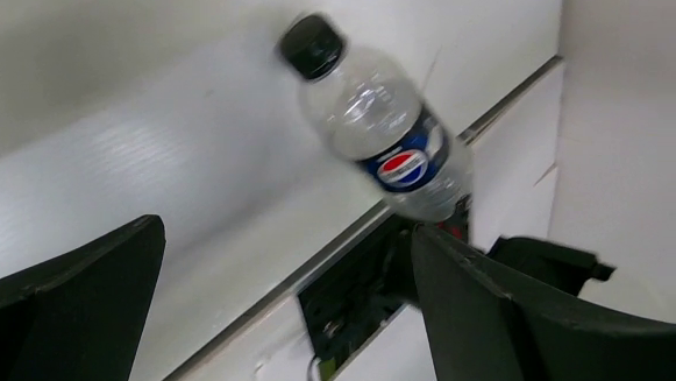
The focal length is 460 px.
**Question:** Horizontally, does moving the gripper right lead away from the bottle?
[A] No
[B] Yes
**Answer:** [A] No

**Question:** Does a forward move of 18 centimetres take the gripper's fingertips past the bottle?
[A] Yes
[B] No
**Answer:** [A] Yes

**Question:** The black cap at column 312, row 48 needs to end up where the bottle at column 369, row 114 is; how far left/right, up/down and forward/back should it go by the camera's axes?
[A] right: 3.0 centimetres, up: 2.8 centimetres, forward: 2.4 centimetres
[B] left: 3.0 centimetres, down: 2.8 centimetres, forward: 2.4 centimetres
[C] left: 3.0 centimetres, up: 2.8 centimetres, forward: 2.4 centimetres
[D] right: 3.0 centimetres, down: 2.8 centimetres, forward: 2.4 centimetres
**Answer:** [D] right: 3.0 centimetres, down: 2.8 centimetres, forward: 2.4 centimetres

